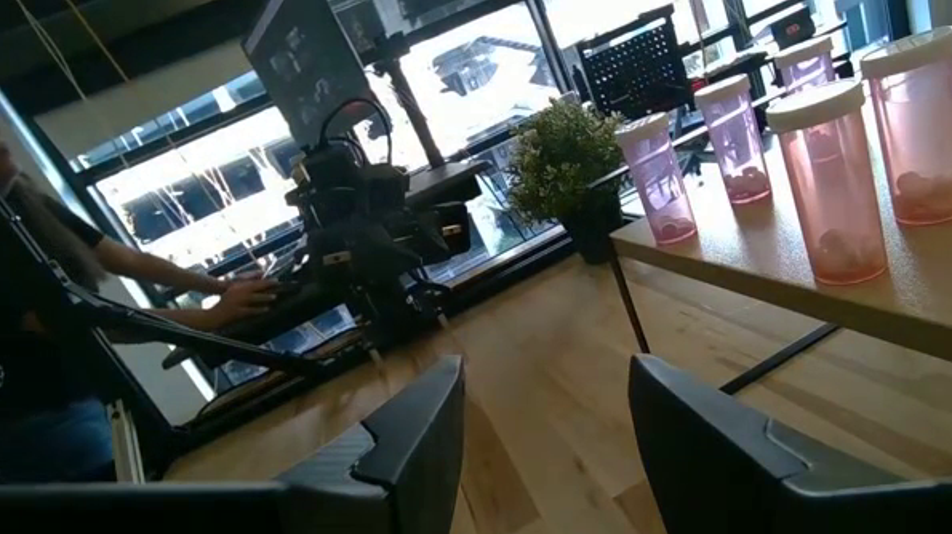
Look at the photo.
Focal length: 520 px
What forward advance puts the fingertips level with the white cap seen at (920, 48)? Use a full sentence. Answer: Along the gripper's pointing direction, the white cap seen at (920, 48) lies ahead of the fingertips by 8.1cm.
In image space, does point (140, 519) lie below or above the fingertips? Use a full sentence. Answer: Point (140, 519) appears below the fingertips in the image.
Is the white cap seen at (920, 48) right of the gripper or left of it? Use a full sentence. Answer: Relative to the gripper, the white cap seen at (920, 48) is on the right.
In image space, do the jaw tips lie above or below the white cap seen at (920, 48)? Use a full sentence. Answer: The jaw tips appear below the white cap seen at (920, 48) in the photo.
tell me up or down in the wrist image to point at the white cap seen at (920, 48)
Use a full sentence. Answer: In the camera picture, the vertical way to aim at the white cap seen at (920, 48) is up.
